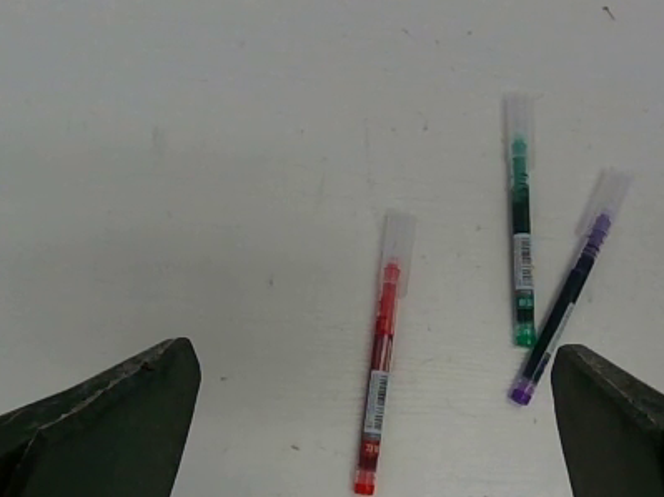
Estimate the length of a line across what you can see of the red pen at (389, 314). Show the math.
True size ≈ 14.2 cm
Edge pixels: (368, 494), (401, 213)
Size in pixels = √((401 - 368)² + (494 - 213)²) = 283 px
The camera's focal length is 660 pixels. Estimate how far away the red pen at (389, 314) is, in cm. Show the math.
Depth = focal length · true size / size in pixels = 660 · 14.2 / 283 = 33.1 cm
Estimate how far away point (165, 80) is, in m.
0.347
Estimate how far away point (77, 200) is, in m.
0.325
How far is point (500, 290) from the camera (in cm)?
34.2
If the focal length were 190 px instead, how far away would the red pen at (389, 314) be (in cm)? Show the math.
Depth = focal length · true size / size in pixels = 190 · 14.2 / 283 = 9.5 cm
